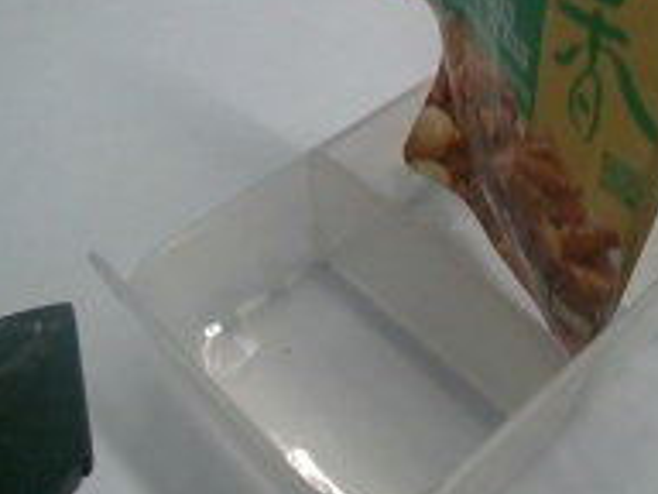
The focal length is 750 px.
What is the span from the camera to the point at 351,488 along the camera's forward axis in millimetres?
261

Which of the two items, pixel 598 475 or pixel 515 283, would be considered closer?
pixel 598 475

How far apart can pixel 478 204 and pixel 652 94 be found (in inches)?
5.88

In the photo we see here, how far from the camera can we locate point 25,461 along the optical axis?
75 millimetres

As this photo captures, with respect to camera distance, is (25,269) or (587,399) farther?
(25,269)

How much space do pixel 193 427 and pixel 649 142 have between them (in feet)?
0.63

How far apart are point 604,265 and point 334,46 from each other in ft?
0.86

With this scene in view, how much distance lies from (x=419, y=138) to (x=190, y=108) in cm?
13.8

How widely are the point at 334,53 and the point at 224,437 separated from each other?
239 mm

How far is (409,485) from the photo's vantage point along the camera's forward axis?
0.26 meters

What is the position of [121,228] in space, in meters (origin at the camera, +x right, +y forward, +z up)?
(-0.095, 0.352, 0.008)

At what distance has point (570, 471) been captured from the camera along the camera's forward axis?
25.8cm

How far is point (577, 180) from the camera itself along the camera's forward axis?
0.674 ft

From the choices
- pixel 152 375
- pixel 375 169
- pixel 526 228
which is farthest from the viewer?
pixel 375 169

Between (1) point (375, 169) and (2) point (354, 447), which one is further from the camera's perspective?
(1) point (375, 169)

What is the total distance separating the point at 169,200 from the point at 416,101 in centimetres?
12.6

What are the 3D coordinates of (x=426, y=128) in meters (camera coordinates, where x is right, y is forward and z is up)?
(0.043, 0.327, 0.052)

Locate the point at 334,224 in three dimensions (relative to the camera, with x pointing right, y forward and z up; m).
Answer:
(0.003, 0.304, 0.009)

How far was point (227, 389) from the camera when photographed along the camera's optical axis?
0.29 metres

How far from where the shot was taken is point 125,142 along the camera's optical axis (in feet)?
1.28

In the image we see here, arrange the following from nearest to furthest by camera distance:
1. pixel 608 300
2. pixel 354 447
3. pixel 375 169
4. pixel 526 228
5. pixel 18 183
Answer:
pixel 608 300 → pixel 526 228 → pixel 354 447 → pixel 375 169 → pixel 18 183

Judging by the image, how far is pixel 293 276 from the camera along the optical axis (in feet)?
1.05

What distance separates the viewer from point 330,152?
301 millimetres
